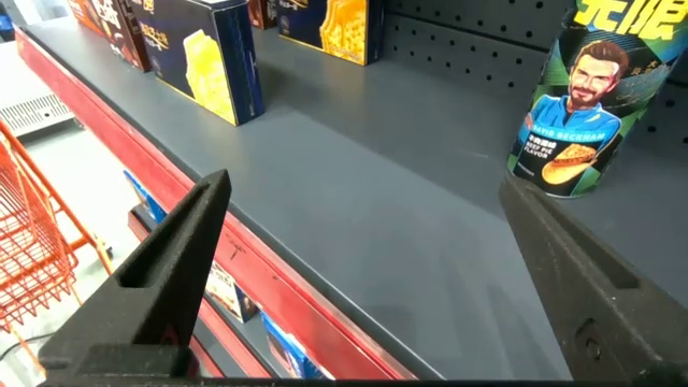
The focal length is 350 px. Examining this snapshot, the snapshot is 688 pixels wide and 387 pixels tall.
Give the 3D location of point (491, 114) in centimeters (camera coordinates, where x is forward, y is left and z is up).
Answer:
(37.0, -15.4, 7.8)

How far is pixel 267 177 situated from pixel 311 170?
0.038 m

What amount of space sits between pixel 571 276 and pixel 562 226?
0.017 metres

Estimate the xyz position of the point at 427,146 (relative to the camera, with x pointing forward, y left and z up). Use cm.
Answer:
(33.6, -7.9, 4.0)

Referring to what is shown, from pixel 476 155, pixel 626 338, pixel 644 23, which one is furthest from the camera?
pixel 476 155

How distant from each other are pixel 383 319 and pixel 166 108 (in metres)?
0.314

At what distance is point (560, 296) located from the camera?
0.297ft

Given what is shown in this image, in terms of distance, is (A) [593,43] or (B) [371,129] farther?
(B) [371,129]

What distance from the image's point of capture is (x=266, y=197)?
28.9 centimetres

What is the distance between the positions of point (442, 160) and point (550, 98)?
9.7 centimetres

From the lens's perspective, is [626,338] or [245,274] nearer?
[626,338]

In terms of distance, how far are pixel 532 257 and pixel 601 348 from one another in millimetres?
31

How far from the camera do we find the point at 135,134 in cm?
35.1

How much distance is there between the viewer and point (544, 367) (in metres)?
0.200

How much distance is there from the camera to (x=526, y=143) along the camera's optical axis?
293mm

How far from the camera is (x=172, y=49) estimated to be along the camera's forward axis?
0.361 meters

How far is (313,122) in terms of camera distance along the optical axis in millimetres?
362

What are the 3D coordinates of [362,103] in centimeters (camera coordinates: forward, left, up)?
(38.7, -2.1, 9.3)

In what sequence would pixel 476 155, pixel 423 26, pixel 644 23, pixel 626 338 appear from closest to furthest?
pixel 626 338 < pixel 644 23 < pixel 476 155 < pixel 423 26

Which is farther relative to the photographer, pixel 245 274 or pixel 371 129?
pixel 371 129

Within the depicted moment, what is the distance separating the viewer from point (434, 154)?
1.078 ft

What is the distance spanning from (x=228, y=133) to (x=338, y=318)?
0.216 metres

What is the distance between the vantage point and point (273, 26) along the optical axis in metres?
0.552
